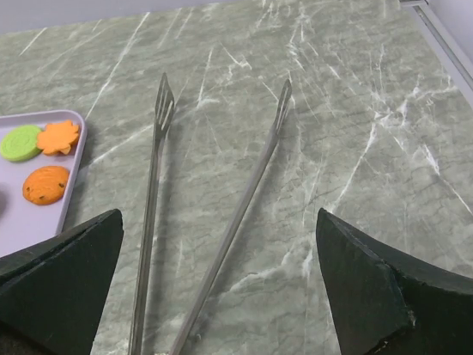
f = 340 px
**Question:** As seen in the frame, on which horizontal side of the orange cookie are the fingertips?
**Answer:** right

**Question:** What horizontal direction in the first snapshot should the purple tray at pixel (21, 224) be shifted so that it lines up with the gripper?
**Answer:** right

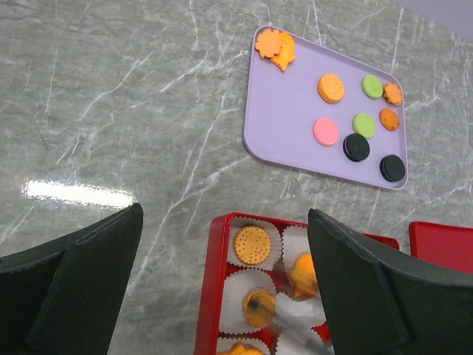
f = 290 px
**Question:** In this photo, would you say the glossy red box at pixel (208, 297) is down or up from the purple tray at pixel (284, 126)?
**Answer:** down

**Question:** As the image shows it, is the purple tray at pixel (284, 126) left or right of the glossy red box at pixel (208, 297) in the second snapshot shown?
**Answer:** right

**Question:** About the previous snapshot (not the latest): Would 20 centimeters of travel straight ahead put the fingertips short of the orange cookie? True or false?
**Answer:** false

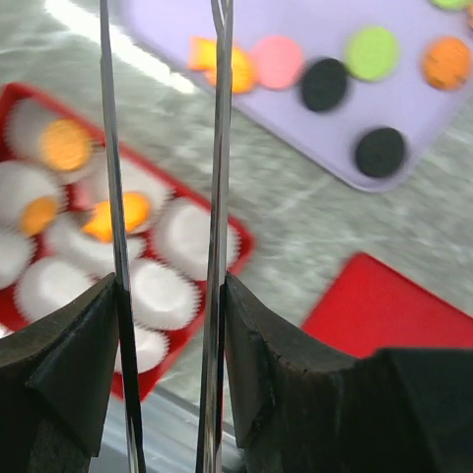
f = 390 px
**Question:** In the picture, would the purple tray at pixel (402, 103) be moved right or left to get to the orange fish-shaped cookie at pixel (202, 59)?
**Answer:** left

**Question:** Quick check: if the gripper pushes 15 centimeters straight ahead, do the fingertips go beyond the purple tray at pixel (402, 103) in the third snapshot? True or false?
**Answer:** false

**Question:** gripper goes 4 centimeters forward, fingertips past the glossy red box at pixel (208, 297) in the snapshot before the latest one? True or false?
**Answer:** true

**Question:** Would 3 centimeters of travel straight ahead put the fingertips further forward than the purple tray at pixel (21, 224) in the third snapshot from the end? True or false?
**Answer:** false

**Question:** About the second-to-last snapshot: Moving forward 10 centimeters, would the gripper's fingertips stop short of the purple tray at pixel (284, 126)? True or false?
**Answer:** true

